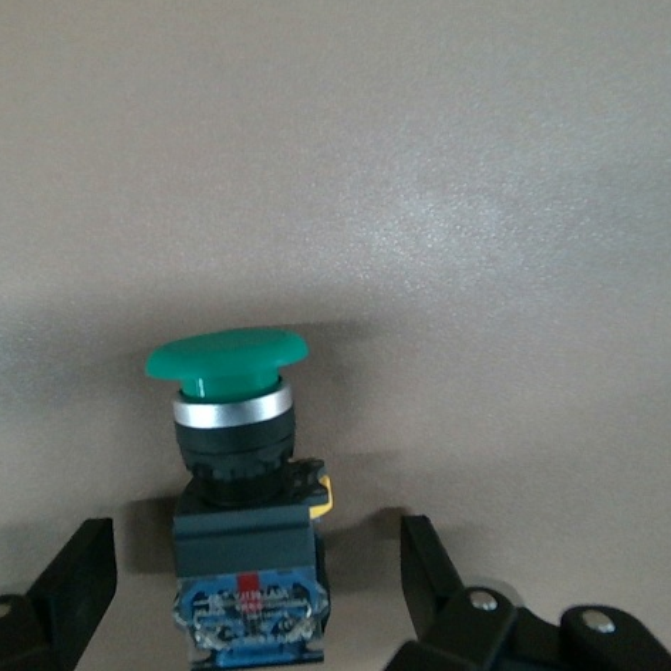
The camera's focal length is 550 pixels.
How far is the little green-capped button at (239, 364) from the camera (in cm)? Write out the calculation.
Physical size ≈ 3.7 cm
Opposite edges: (153, 376), (305, 355)
Size in the image = √((305 - 153)² + (376 - 355)²) = 153 px
Distance = focal length · physical size / size in the image = 550 · 3.7 / 153 = 13.3 cm
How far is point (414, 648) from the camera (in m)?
0.087
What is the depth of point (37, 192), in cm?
15.3
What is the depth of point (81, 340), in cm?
15.6
